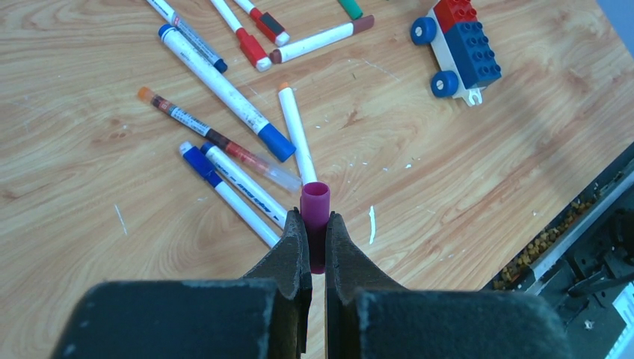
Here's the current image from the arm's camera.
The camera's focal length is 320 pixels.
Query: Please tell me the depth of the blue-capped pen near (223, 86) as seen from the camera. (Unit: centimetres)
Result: About 25.7 cm.
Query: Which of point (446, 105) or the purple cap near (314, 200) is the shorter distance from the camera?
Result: The purple cap near (314, 200).
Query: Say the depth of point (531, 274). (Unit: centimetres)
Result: About 33.5 cm.
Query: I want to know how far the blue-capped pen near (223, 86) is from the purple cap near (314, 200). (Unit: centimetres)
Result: About 17.8 cm.
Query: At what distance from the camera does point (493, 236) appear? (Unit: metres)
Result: About 0.328 m.
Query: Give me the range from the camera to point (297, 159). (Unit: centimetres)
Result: About 27.2 cm.
